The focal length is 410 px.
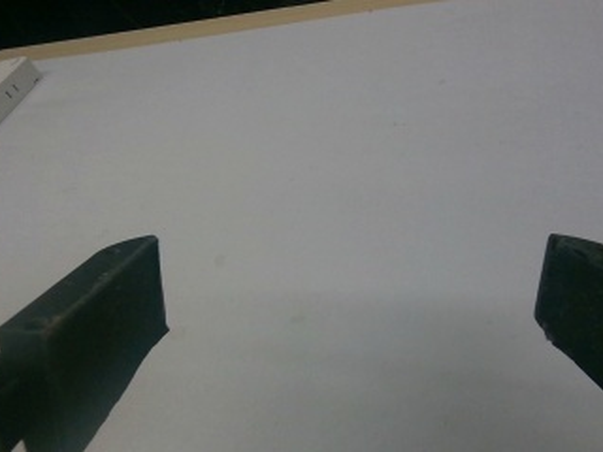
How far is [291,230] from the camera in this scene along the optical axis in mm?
221

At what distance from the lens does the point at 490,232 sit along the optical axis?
0.623ft

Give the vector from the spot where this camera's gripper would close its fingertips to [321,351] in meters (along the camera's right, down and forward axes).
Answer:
(-0.003, 0.046, 0.061)

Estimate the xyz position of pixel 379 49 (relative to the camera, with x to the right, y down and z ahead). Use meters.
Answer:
(0.062, -0.140, 0.322)

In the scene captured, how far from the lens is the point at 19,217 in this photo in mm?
294

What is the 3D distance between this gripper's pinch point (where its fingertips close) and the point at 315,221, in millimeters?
109

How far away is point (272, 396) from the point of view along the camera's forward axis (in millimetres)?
165

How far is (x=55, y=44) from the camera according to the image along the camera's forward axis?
55.1 cm

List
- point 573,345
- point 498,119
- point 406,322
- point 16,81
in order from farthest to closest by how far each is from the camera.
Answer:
point 16,81, point 498,119, point 406,322, point 573,345

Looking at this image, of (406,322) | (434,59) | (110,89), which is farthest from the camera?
(110,89)

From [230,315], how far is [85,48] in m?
0.47

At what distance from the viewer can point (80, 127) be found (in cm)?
36.6

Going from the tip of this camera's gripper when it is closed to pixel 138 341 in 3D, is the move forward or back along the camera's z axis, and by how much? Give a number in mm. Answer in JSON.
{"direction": "back", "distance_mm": 31}

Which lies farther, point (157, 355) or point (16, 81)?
point (16, 81)

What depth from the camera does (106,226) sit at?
0.859ft

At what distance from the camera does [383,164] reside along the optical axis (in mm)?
237

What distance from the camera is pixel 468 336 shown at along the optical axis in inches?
6.35

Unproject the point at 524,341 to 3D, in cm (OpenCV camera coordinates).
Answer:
(8.6, 4.5, 15.5)

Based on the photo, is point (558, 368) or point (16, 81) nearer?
point (558, 368)

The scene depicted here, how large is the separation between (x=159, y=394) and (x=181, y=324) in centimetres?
3.3

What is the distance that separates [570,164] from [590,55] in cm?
10.5

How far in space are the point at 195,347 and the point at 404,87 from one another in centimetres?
21.5

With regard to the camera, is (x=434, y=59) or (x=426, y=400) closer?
(x=426, y=400)

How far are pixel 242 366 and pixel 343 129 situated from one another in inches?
6.41

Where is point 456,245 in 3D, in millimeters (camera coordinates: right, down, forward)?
(73, 9, 189)

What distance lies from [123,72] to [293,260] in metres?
0.33

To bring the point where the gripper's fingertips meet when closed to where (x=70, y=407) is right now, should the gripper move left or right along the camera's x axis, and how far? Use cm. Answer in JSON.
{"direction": "left", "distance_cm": 4.7}
